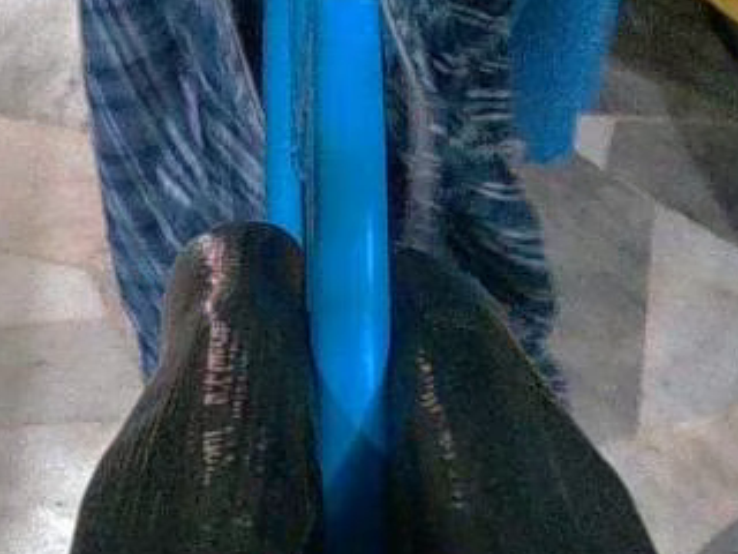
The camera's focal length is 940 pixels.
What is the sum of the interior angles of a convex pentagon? 540 degrees
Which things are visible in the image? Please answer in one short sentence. Two dark gripper fingers, glossy blue pieces, patterned dark blue fabric and a pale tiled floor are visible.
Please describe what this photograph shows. Two dark, ribbed gripper fingers are positioned on either side of a glossy bright blue object, with patterned blue fabric behind it and a pale tiled floor below.
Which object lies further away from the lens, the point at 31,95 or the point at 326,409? the point at 31,95
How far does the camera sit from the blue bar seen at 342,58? 86 mm
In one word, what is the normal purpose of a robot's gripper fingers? Grasping
